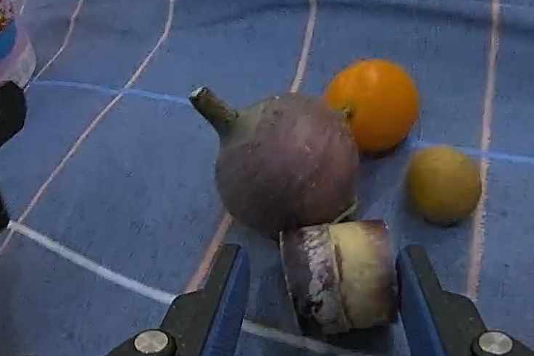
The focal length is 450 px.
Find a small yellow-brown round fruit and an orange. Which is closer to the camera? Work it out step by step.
Small yellow-brown round fruit: pixel (444, 188), depth ≈ 14.4 cm
Orange: pixel (376, 93), depth ≈ 16.5 cm
Comparison: 14.4 < 16.5
Closer: small yellow-brown round fruit
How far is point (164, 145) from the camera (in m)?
0.192
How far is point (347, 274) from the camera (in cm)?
11.4
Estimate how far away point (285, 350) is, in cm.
12.7
